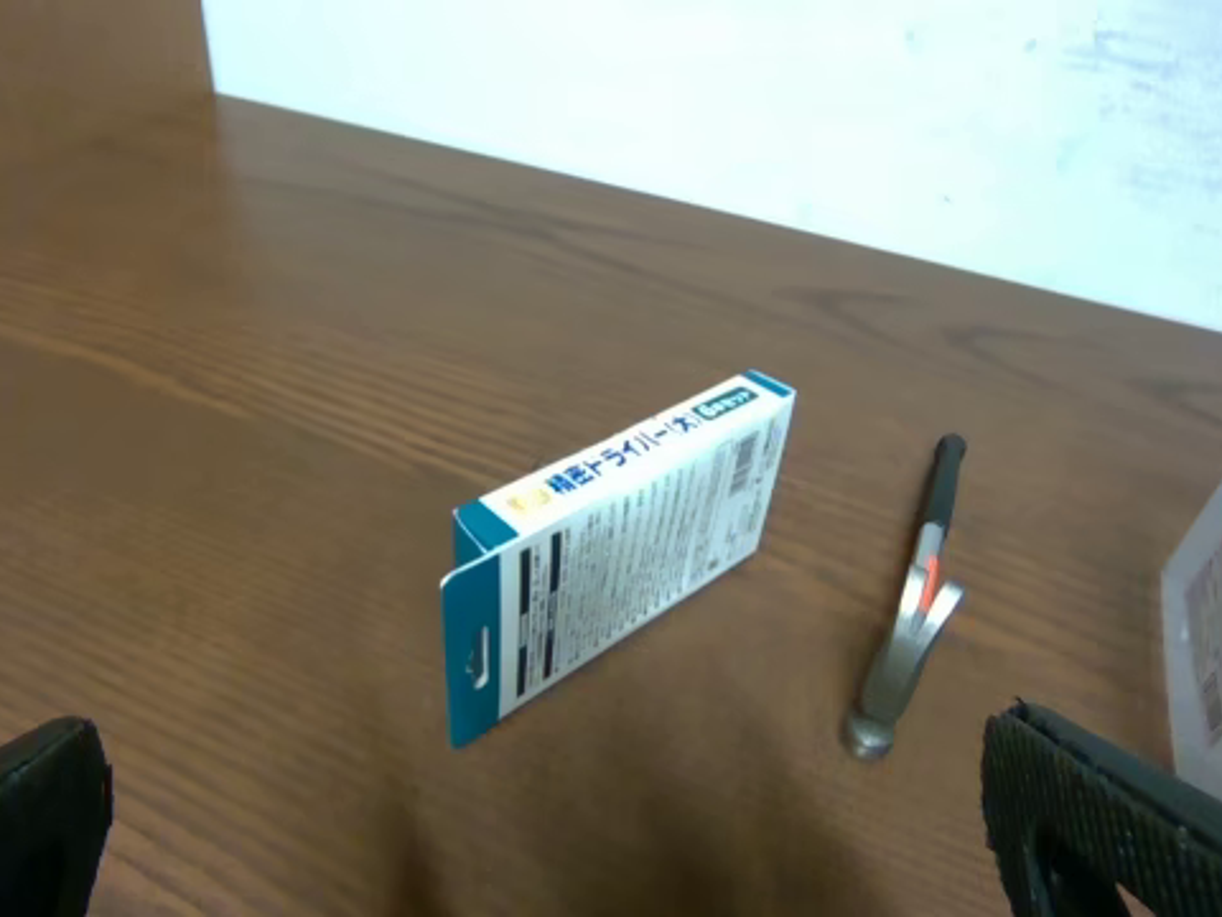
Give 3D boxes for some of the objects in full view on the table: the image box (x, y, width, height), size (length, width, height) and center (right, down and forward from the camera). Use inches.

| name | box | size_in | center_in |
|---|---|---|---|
| blue and white box | [440, 372, 354, 374] | [5.6, 1.1, 3.1] | [0.1, 1.3, 10.9] |

